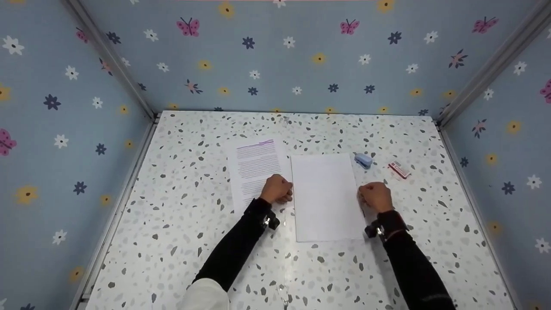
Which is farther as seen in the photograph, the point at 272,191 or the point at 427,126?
the point at 427,126

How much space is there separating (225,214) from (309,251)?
0.277m

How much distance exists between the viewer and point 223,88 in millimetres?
846

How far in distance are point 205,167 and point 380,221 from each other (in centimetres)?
57.8

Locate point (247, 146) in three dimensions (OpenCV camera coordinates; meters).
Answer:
(-0.128, -0.044, 0.837)

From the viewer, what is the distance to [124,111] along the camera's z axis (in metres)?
0.808

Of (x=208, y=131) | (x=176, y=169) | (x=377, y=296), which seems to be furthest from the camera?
(x=208, y=131)

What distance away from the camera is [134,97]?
2.755 ft

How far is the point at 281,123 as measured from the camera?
2.948 ft

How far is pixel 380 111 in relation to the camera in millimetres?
916

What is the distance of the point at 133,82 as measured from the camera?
808mm

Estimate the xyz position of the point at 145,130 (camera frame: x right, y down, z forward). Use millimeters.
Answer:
(-566, -113, 938)

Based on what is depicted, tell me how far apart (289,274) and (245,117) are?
0.590 metres

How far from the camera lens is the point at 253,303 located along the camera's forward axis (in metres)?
0.585

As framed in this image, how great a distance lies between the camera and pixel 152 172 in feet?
2.564

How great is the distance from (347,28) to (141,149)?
0.846m

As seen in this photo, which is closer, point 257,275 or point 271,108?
point 257,275

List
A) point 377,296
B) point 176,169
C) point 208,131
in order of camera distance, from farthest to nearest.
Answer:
point 208,131
point 176,169
point 377,296

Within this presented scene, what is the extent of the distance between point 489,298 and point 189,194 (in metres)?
0.895

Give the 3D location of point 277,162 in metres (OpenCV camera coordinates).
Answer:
(-0.016, 0.016, 0.804)

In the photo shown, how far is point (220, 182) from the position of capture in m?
0.766

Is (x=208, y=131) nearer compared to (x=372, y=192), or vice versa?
(x=372, y=192)

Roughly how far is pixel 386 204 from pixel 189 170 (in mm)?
634
